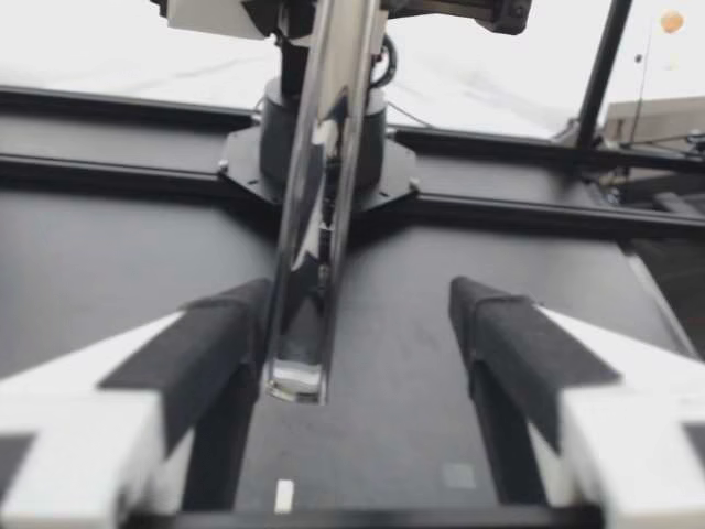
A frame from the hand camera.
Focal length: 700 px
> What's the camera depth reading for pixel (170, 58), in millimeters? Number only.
949
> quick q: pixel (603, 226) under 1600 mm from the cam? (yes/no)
Yes.
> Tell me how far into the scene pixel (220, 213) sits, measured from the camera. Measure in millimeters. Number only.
644
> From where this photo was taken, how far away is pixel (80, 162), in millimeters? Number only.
666
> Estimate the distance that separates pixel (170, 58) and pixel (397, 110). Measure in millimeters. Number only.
322
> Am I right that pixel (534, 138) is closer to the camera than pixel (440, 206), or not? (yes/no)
No.
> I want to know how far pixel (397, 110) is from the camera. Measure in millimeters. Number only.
883
